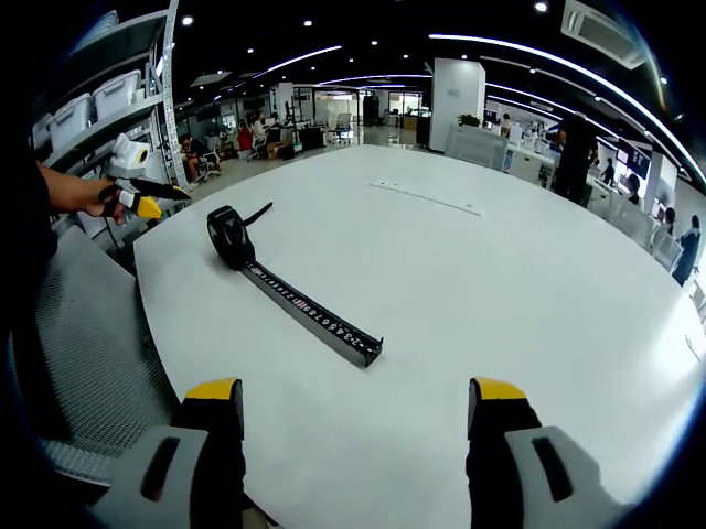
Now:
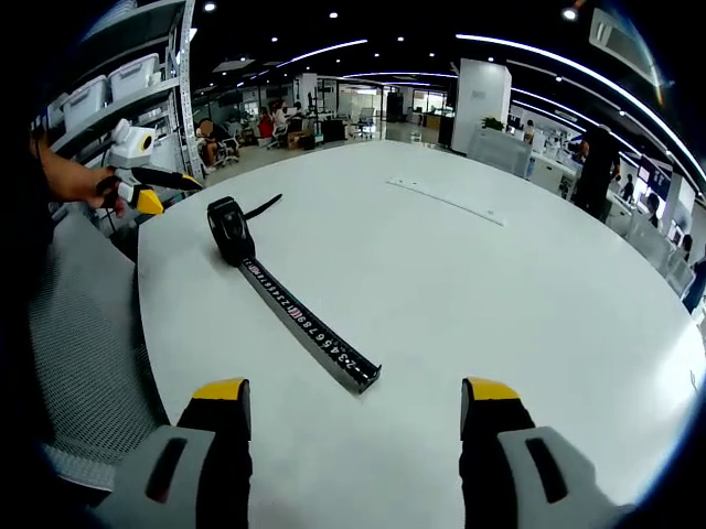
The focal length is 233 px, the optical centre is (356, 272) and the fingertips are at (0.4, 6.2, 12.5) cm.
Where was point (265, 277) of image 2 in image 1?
[268, 277]
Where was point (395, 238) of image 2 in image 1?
[385, 235]
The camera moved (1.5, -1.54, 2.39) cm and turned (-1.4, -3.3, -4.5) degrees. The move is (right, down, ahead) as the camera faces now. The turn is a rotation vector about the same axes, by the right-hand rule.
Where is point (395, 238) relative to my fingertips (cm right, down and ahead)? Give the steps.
In image 1: (385, 235)
Lens distortion: small
Corrected for the turn = (385, 235) rotated by (1.4, 3.3, 4.5) degrees = (402, 232)
Parallax in x = 402 − 395 = 7 px, too small to triangulate
Depth ≈ 35.3 cm
Right of the camera = (x − centre x) × depth ÷ focal length = (395 − 356) × 35.3 ÷ 233 = 5.9 cm
Down from the camera = (y − centre y) × depth ÷ focal length = (238 − 272) × 35.3 ÷ 233 = -5.2 cm
From the fingertips = (right, down, depth) − fingertips = (5.9, -5.2, 35.3) − (0.4, 6.2, 12.5) = (5.5, -11.4, 22.8) cm
Between the fingers? no
